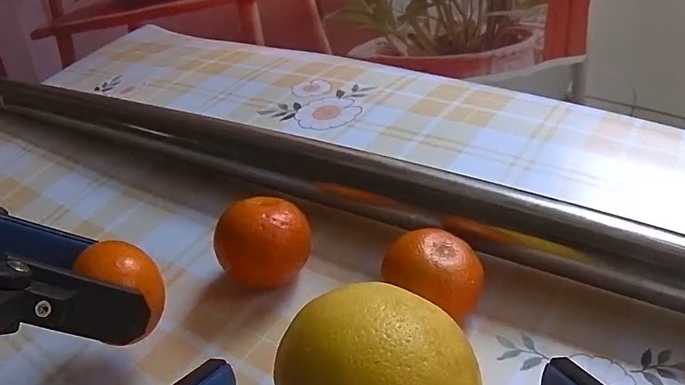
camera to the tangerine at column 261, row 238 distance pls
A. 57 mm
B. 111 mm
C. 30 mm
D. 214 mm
D
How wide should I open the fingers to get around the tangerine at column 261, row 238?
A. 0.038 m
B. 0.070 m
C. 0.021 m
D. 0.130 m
A
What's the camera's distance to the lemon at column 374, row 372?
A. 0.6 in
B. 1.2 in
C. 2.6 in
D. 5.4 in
D
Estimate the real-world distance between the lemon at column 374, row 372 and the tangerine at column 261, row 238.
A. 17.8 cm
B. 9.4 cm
B
